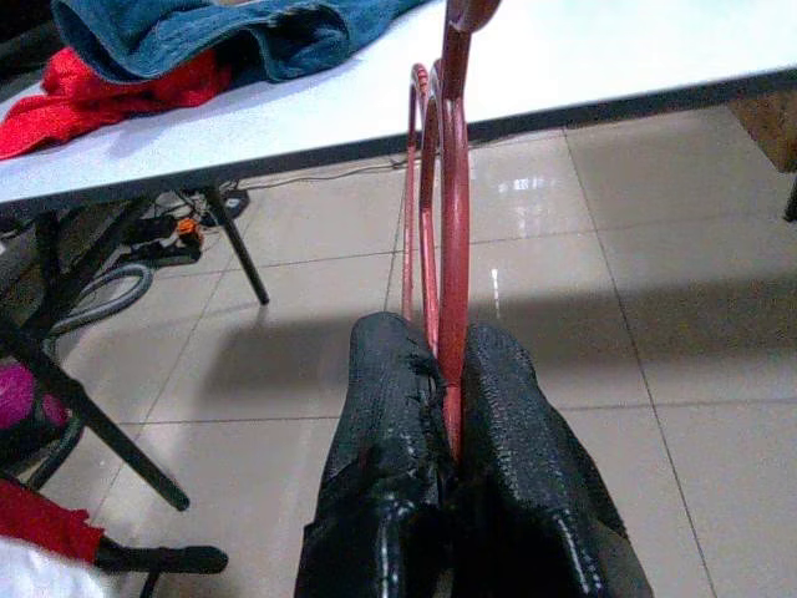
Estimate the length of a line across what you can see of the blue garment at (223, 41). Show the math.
True size ≈ 27.9 cm
Edges: (65, 41), (370, 41)
Apparent size = 370 − 65 = 305 px
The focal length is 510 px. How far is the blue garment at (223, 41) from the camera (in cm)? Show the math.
Distance from the camera = focal length × true size / apparent size = 510 × 27.9 / 305 = 46.7 cm
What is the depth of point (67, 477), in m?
1.092
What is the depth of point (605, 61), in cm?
36.1
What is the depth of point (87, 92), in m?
0.515
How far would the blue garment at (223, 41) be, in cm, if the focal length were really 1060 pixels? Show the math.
Distance from the camera = focal length × true size / apparent size = 1060 × 27.9 / 305 = 97.0 cm
